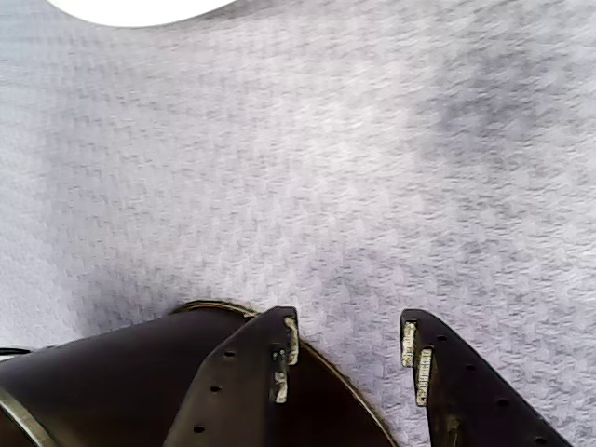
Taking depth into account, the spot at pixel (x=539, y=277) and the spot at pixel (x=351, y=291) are 2 inches apart.
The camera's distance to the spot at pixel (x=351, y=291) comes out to 6 inches.
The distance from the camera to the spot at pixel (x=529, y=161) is 4 inches.
